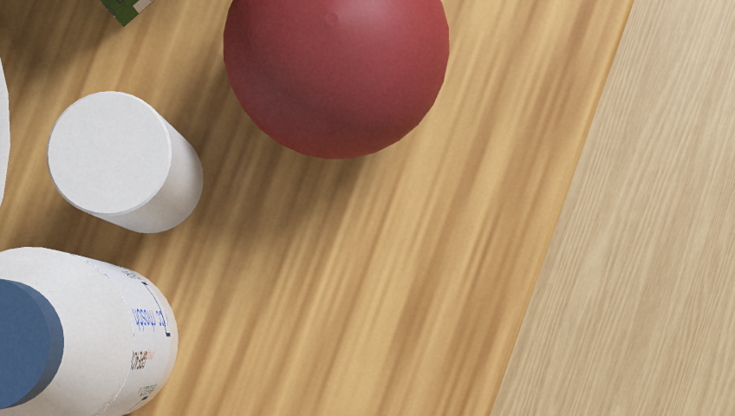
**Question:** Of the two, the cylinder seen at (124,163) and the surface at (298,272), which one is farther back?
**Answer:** the surface at (298,272)

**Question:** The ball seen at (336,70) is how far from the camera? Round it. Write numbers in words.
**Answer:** thirty-five centimetres

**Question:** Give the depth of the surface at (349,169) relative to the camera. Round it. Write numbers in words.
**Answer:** forty-one centimetres

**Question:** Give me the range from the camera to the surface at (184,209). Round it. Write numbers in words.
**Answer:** forty centimetres

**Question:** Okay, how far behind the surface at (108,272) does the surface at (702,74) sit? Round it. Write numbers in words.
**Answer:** eighty-nine centimetres

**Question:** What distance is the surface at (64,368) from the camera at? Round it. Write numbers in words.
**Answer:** thirty-one centimetres

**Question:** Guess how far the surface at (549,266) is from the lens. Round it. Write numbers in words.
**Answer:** one hundred twenty-two centimetres

